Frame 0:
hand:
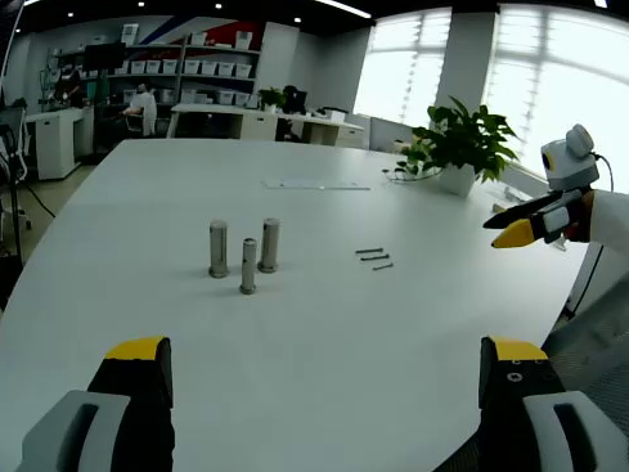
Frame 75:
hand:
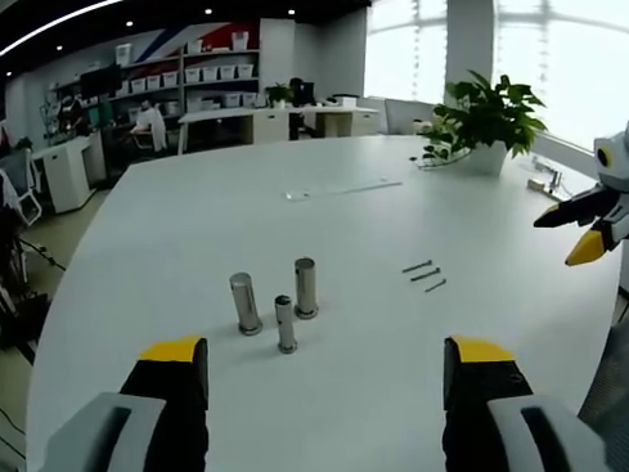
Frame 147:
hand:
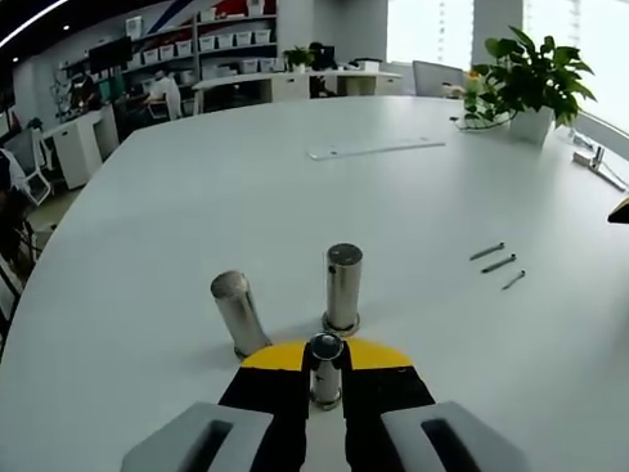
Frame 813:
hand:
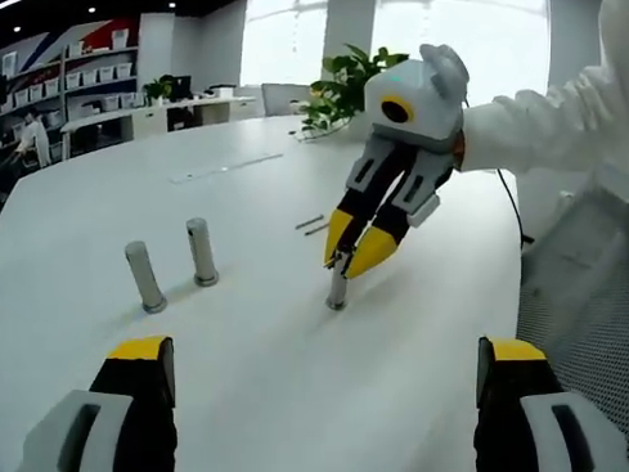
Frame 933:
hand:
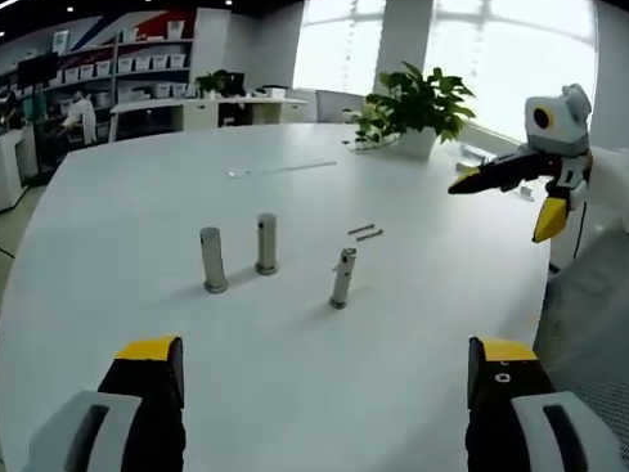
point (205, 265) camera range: 24.6cm
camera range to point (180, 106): 240.6cm
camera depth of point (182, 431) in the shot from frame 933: 6.3cm
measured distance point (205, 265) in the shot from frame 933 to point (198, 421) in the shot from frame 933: 14.5cm
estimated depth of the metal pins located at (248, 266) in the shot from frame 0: 29.4cm
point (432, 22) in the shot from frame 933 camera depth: 194.5cm
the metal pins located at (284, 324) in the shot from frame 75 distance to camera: 22.2cm
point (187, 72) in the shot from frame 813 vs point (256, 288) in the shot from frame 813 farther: Point (187, 72) in the shot from frame 813
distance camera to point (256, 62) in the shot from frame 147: 398.7cm
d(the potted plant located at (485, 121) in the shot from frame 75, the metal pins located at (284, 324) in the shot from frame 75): 86.2cm
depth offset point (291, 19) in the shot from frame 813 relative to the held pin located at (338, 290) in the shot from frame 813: 248.7cm
